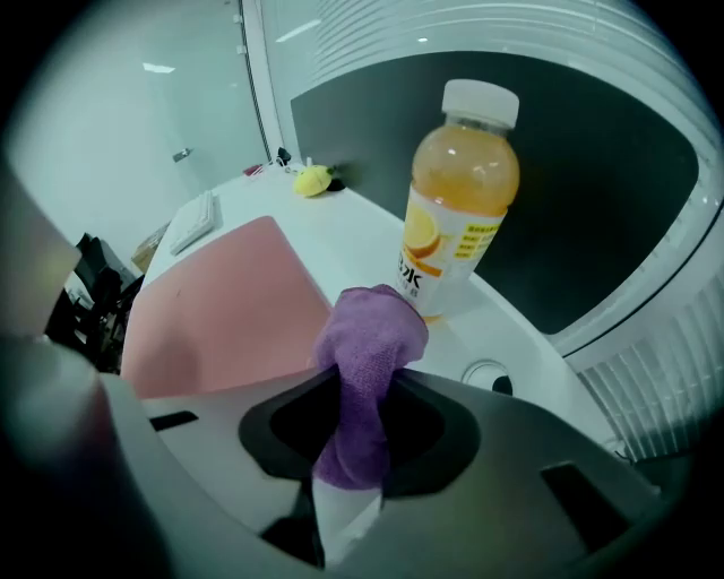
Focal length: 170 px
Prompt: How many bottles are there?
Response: There is one bottle.

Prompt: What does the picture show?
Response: A gripper holds a purple cloth over a white desk with a pink mat, a bottle of orange drink and a keyboard on it.

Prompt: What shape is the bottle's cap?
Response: The cap is a short cylinder.

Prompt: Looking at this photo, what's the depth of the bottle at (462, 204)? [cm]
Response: Approx. 8.0 centimeters

